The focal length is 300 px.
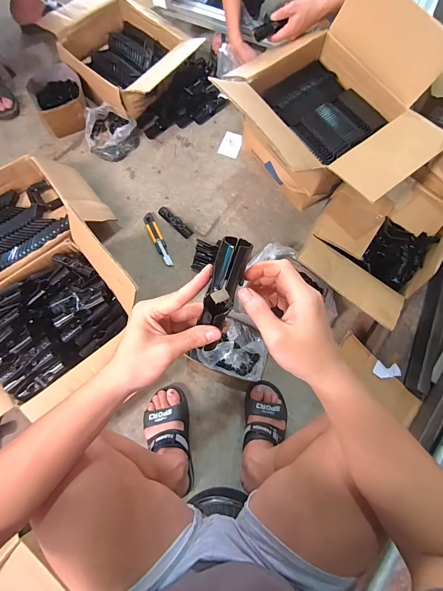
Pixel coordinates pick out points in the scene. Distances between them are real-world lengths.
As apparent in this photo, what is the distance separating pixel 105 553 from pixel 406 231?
89.1cm

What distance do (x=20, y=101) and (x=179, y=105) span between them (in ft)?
1.930

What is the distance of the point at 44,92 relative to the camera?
1.058 meters

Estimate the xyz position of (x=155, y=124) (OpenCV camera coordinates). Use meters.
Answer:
(-0.227, -0.582, 1.029)

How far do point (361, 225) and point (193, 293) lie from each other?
626 millimetres

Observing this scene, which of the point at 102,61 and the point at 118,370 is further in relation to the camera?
the point at 102,61

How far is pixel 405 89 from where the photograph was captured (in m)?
0.721

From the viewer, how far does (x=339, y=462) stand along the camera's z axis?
1.232ft

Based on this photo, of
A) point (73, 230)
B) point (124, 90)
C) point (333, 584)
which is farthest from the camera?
point (124, 90)

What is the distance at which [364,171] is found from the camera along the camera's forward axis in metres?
0.690

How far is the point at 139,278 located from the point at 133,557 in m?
0.648

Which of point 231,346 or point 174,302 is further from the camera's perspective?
point 231,346

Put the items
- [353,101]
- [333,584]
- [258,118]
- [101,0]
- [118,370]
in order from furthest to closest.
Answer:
[101,0]
[353,101]
[258,118]
[333,584]
[118,370]

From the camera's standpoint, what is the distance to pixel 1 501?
0.977ft

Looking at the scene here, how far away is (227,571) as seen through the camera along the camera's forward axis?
1.320 ft

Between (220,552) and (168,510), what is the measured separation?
99 mm

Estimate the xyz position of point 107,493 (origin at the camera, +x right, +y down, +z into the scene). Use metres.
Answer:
(-0.147, 0.254, 0.387)

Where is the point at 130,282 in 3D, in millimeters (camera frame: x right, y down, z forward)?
(-192, -27, 632)

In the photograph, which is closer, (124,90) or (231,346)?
(231,346)

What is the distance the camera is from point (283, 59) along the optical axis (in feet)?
2.522

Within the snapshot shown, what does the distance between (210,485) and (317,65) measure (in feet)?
3.818

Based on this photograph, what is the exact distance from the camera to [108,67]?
3.416 feet

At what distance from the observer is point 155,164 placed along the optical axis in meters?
1.002
